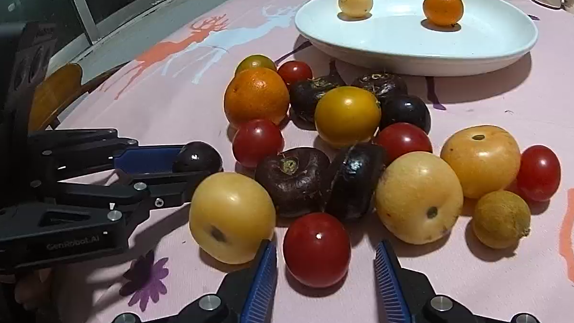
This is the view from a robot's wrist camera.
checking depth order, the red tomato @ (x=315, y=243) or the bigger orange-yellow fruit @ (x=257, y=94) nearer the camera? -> the red tomato
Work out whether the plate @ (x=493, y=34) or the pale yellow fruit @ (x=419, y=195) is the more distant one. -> the plate
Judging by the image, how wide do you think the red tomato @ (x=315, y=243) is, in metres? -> about 0.028 m
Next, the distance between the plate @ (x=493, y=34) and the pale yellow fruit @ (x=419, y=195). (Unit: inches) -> about 10.4 in
